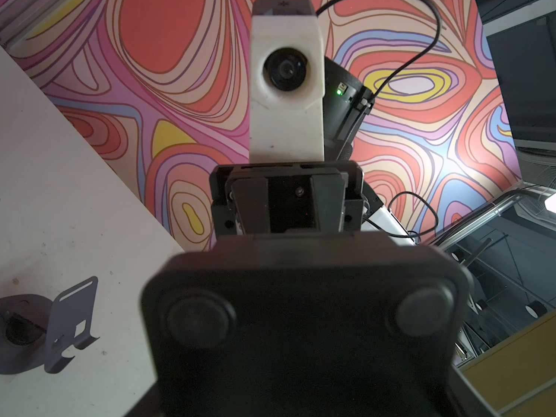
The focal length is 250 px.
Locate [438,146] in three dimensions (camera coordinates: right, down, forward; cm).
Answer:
(45.6, -16.3, 66.9)

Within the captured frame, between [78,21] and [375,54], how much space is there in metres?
0.673

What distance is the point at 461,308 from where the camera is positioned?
2.34 inches

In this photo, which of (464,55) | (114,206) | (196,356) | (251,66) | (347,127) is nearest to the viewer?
(196,356)

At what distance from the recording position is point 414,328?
6.1cm

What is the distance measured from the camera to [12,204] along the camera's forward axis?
37.8cm

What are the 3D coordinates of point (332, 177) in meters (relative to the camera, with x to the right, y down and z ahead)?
(0.034, -0.018, 0.152)

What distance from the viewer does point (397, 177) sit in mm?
693

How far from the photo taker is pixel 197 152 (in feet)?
2.145

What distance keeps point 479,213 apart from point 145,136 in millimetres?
978

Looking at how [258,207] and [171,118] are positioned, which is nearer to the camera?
[258,207]

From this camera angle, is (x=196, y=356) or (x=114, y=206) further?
(x=114, y=206)

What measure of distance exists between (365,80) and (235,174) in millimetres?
586

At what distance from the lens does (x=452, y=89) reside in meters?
0.621

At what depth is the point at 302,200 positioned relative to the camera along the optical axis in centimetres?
15.8

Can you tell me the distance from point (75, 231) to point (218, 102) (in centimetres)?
38.1

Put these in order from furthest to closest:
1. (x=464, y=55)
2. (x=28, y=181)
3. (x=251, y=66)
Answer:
1. (x=464, y=55)
2. (x=28, y=181)
3. (x=251, y=66)

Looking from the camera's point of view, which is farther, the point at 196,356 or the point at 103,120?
the point at 103,120

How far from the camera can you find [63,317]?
291 millimetres

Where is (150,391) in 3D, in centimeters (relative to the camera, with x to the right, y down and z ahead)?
(-3.3, 4.4, 6.8)

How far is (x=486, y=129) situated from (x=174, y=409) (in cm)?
89.6

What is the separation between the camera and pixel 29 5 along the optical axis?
1.777 ft

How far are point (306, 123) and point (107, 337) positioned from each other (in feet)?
1.380
